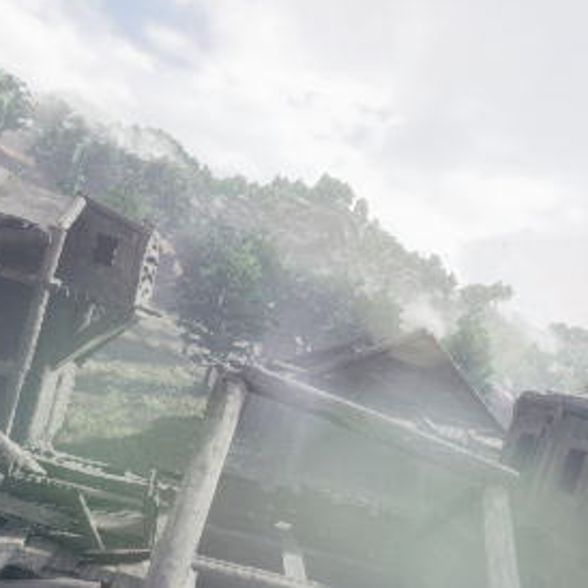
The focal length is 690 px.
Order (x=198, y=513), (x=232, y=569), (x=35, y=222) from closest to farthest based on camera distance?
(x=198, y=513)
(x=232, y=569)
(x=35, y=222)

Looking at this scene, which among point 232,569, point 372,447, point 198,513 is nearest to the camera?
point 198,513

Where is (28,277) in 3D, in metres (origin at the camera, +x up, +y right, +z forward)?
(0.25, -7.64, 22.52)

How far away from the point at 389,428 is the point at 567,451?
4933 mm

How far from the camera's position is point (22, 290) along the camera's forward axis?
24.7 meters

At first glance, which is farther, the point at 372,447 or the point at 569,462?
the point at 372,447

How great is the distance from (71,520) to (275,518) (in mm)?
5773

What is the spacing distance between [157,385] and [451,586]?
108 ft

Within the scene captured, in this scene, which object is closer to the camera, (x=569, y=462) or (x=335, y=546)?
(x=569, y=462)

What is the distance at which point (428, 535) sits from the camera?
13052mm

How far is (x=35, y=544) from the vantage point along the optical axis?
378 inches

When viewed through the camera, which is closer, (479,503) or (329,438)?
(479,503)

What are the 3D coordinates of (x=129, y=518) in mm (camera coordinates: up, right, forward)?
(-3505, -2419, 10794)

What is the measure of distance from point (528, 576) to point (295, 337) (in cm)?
5744

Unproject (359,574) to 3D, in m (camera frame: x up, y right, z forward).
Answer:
(-5.55, 1.32, 12.94)

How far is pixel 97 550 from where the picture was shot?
366 inches

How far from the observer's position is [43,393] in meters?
25.1

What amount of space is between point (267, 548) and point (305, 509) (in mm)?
1873

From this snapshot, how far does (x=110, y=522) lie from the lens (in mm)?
10533

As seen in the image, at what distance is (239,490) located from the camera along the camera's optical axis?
562 inches

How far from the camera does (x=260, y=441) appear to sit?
2869 centimetres

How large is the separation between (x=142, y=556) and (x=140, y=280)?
53.4ft

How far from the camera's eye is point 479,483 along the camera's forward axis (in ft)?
37.9
